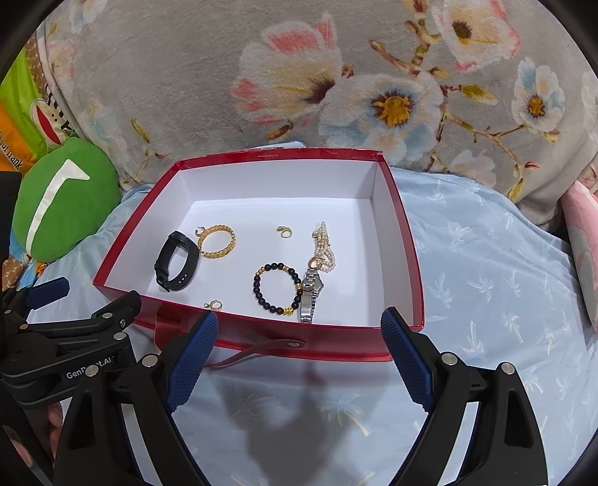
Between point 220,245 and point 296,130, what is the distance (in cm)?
23.0

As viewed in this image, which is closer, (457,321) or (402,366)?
(402,366)

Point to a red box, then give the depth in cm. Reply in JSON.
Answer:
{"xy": [407, 262], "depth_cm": 19.0}

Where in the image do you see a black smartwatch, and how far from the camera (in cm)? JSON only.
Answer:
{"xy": [176, 265], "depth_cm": 29.7}

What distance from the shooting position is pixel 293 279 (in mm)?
273

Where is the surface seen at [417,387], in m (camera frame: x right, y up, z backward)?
(0.043, -0.050, -0.067)

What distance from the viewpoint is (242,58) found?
24.6cm

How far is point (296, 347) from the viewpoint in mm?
190

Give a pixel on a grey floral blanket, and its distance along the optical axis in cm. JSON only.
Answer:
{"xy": [336, 75], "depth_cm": 26.8}

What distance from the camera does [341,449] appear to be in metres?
0.150

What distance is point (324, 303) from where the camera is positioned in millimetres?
253

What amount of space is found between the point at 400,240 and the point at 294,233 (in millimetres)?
152

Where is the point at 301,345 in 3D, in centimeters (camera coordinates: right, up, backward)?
(0.1, -8.0, -18.6)

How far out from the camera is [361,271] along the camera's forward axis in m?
0.275

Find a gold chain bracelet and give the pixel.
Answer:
[218,241]

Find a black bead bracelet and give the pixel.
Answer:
[277,288]

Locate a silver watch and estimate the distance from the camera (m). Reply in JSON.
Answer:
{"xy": [310, 299], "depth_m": 0.241}

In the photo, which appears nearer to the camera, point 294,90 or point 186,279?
point 186,279

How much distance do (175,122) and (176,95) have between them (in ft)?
0.190

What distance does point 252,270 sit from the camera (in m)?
0.286

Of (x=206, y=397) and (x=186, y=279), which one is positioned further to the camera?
(x=186, y=279)

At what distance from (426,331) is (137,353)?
34.6 centimetres

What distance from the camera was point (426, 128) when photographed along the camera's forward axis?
1.046ft
